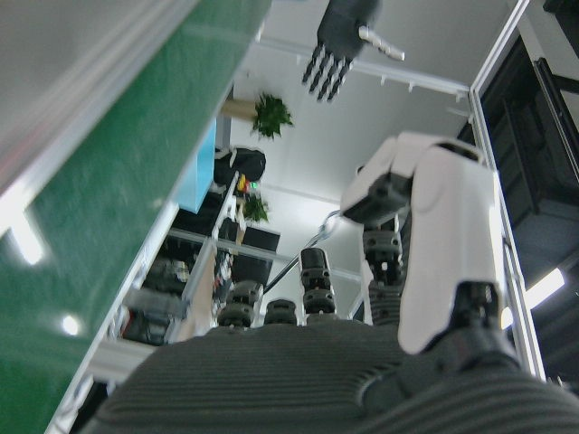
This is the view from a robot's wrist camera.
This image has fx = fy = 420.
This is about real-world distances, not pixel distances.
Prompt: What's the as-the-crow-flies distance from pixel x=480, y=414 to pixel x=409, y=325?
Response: ~3.2 cm

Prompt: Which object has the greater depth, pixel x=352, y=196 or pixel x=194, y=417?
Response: Pixel x=352, y=196

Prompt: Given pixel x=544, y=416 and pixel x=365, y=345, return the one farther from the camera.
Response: Pixel x=365, y=345

